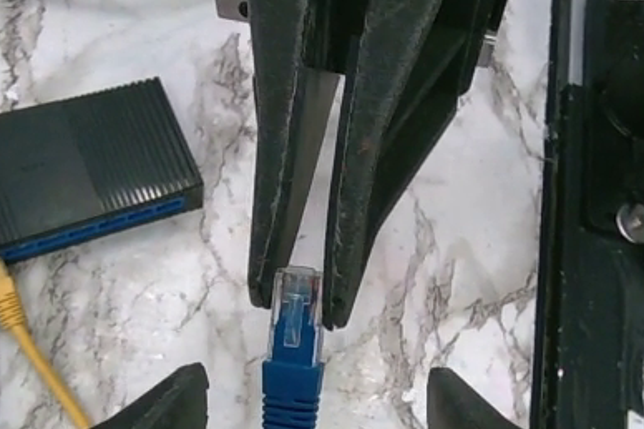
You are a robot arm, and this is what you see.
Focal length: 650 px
Right now, the blue connector at (294,358) is 0.009 meters from the gripper tips.
